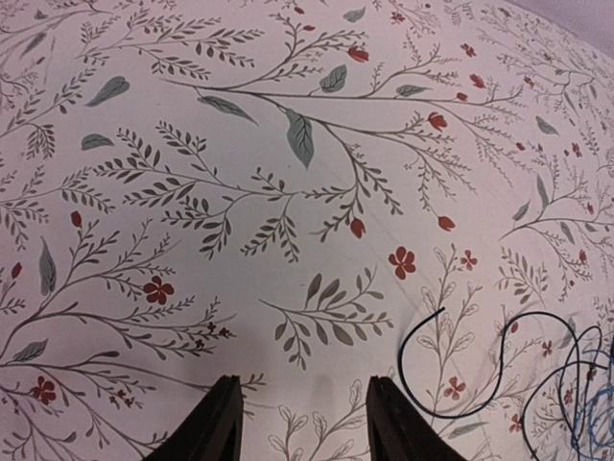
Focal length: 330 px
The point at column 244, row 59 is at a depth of 196 mm.
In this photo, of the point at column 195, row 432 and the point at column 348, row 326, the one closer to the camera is the point at column 195, row 432.
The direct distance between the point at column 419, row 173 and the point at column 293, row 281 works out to 101 mm.
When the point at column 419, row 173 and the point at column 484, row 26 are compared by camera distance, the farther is the point at column 484, row 26.
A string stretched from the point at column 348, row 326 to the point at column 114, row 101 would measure 193 mm.
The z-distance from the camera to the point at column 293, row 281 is 160 mm.
